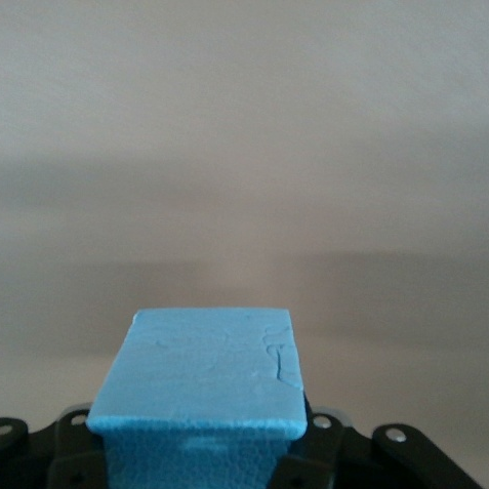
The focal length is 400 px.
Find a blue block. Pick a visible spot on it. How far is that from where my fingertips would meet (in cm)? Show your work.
Where the fingertips would meet: at (212, 400), depth ~ 16.4 cm
Blue block: at (198, 409), depth ~ 10.6 cm
Forward = object depth - fingertip depth = 10.6 - 16.4 = -5.8 cm
Right of the fingertips ~ 0.0 cm
Down from the fingertips ~ -2.0 cm
Total distance = sqrt(forward**2 + right**2 + down**2) = sqrt((-5.8)**2 + 0.0**2 + (-2.0)**2) = 6.1 cm
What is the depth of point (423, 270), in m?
0.253
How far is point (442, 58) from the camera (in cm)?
21.6
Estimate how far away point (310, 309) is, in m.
0.268
